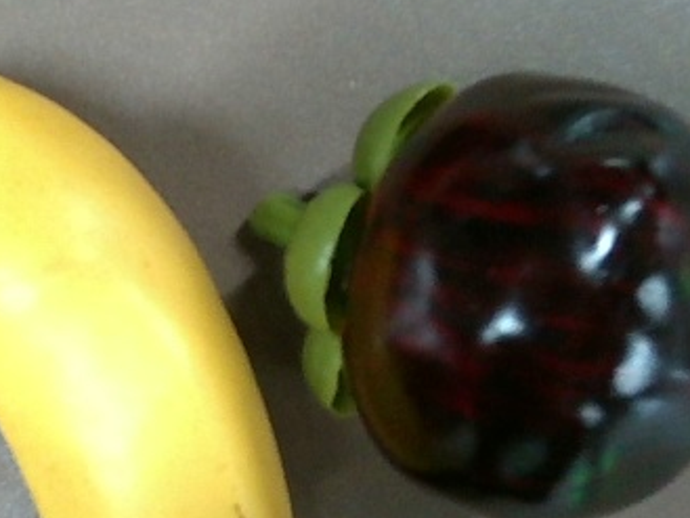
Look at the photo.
Q: Distance, the spot at pixel (x=51, y=158) to the spot at pixel (x=91, y=393) (cm)?
A: 3.4
Q: What distance is the spot at pixel (x=91, y=393) from the camera at (cm)?
A: 10.9
Q: Is the banana @ (x=120, y=462) less than 20 centimeters away from where the picture was taken?
A: yes
Q: Please tell me the depth of the spot at pixel (x=51, y=158) as seen from the camera. Answer in cm.
A: 11.4
